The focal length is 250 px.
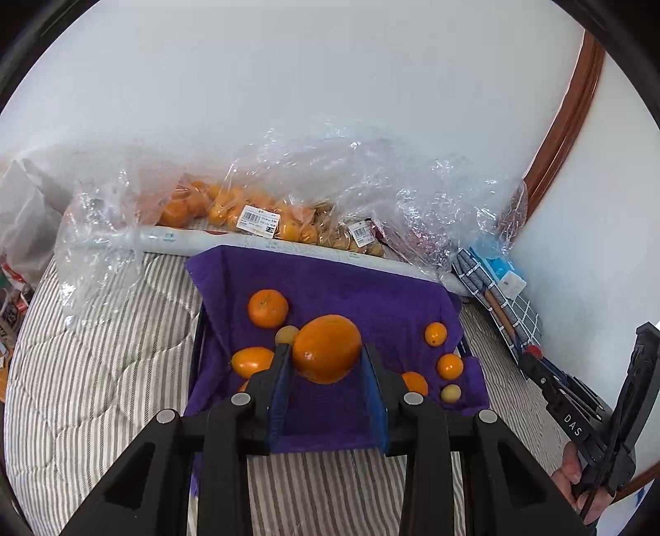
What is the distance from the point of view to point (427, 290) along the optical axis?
1.171 feet

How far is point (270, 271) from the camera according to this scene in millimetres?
289

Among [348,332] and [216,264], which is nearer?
[348,332]

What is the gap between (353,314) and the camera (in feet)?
1.02

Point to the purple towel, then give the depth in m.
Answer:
(362, 305), 0.325 m

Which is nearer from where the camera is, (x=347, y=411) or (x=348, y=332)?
(x=348, y=332)

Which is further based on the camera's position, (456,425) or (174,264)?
(174,264)

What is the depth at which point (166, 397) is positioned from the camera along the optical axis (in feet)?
0.59

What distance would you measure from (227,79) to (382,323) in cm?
41.0

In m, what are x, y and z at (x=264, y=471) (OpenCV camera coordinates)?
(-0.052, 0.158, 0.168)

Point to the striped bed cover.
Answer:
[103,370]

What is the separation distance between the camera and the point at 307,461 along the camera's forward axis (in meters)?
0.19

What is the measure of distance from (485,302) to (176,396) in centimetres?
47.1

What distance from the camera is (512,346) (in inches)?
14.25

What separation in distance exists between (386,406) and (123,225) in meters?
0.30

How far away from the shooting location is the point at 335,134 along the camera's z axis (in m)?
0.35

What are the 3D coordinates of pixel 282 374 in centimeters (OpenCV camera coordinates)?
(-1.7, 3.5, 9.5)

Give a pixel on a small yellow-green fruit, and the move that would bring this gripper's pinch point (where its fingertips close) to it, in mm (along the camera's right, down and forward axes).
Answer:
[286, 334], offset (-37, 12, 108)

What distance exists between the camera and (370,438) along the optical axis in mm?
186

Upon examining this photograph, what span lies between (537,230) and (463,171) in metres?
0.41
